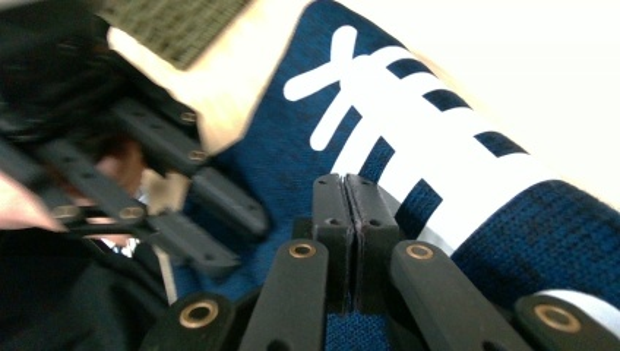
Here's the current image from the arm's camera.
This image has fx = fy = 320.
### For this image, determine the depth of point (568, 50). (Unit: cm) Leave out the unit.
12.5

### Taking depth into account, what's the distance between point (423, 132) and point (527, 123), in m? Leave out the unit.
0.045

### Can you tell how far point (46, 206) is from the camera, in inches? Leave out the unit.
4.8

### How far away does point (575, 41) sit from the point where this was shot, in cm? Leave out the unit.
12.5

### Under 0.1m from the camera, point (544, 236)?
Yep

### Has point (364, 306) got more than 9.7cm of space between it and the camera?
Nope

